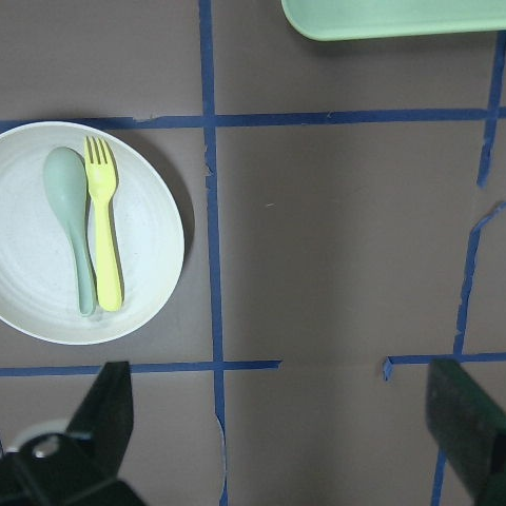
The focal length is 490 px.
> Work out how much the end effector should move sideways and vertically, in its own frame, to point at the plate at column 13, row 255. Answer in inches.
8.9 inches left, 1.0 inches down
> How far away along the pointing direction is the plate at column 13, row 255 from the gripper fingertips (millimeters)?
284 millimeters
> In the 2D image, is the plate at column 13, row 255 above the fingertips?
yes
